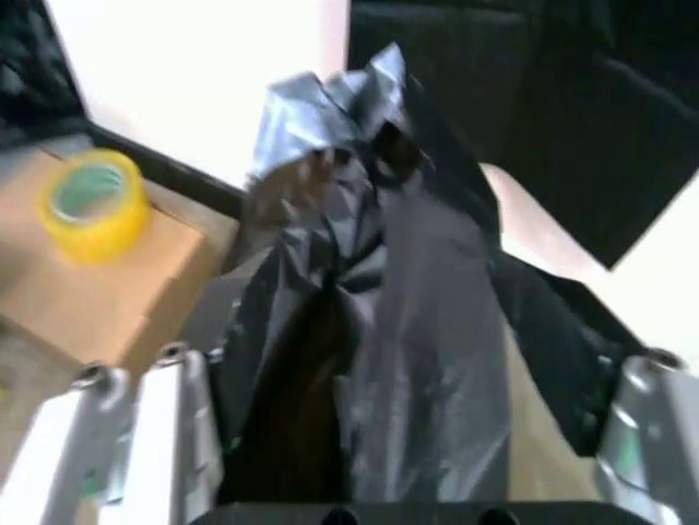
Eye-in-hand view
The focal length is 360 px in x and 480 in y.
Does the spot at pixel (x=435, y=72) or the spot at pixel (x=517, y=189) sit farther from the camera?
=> The spot at pixel (x=517, y=189)
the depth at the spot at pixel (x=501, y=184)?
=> Approx. 40.2 cm
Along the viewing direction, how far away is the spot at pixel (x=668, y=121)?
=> Approx. 26.5 cm
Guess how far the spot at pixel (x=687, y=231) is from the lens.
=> Approx. 35.6 cm
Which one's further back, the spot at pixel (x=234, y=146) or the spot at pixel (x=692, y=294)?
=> The spot at pixel (x=234, y=146)
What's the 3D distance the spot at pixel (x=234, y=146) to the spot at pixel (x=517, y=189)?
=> Approx. 38.7 cm
